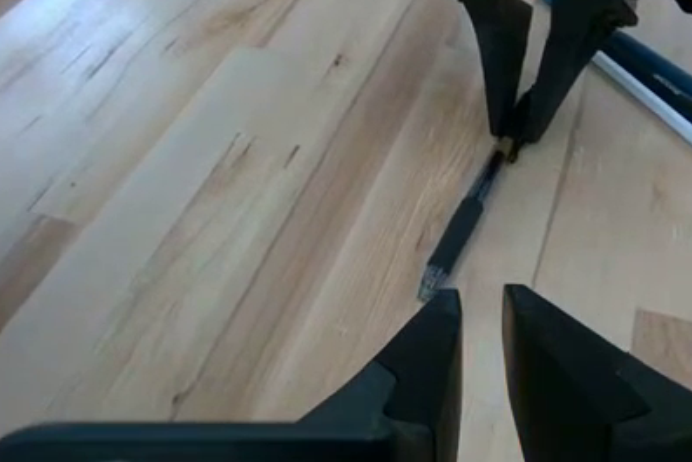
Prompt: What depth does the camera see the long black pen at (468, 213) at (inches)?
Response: 10.4

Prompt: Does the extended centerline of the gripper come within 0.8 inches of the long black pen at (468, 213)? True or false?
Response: false

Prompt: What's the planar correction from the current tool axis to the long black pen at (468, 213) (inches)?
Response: 0.4 right, 1.4 down

